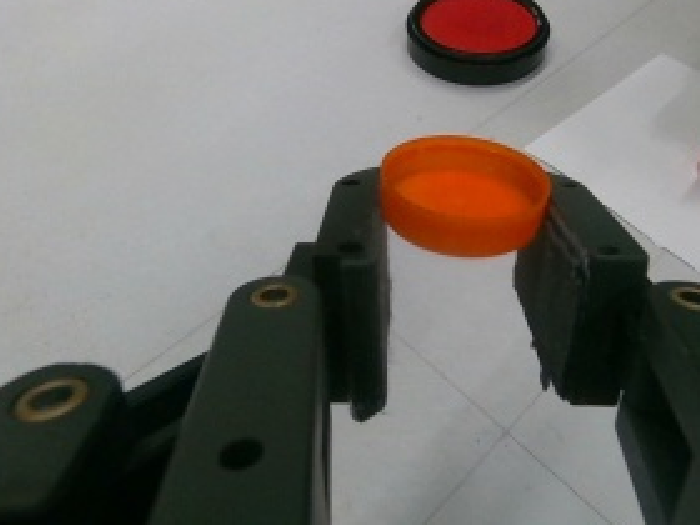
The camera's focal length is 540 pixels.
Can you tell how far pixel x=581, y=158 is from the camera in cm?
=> 21.3 centimeters
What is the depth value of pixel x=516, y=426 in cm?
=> 15.1 centimeters
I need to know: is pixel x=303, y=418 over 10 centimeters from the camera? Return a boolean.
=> False
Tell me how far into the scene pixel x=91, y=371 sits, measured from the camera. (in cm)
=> 6.7 centimeters
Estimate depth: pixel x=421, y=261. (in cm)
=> 19.0 centimeters
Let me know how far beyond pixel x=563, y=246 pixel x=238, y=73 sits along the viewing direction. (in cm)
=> 17.5 centimeters
